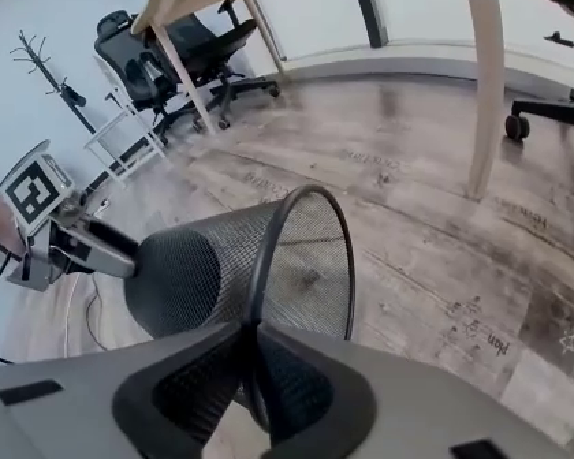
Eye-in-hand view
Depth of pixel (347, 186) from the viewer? About 0.484 metres
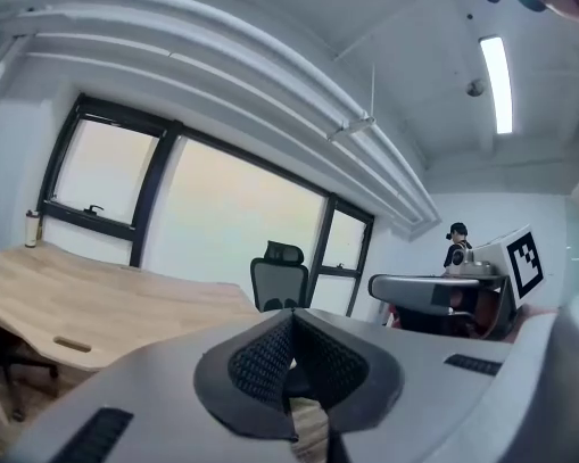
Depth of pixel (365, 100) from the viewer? About 1.568 metres
